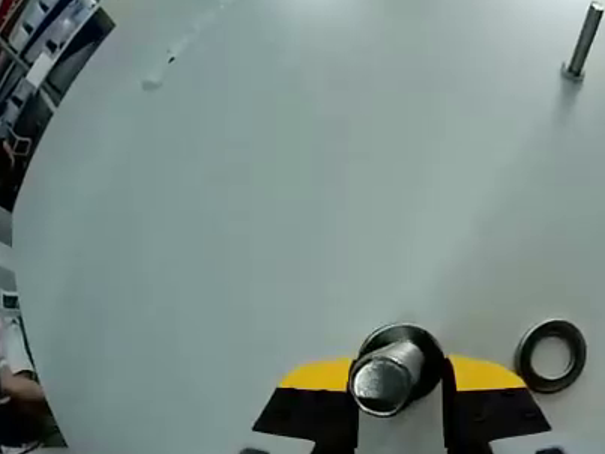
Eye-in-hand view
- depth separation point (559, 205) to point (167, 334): 81 millimetres
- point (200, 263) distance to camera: 203 millimetres
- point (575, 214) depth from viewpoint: 115 millimetres
